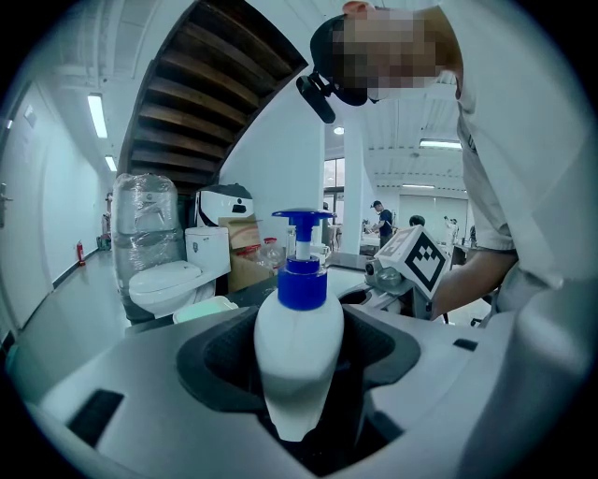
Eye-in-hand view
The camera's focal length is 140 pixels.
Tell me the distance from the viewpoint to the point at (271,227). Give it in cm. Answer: approximately 146.0 cm
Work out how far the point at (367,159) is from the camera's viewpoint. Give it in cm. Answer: approximately 318.6 cm
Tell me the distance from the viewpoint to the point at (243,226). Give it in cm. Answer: approximately 110.5 cm
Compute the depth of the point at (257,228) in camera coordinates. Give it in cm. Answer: approximately 123.2 cm
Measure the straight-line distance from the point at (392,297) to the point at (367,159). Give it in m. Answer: approximately 4.074 m
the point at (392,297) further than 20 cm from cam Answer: no
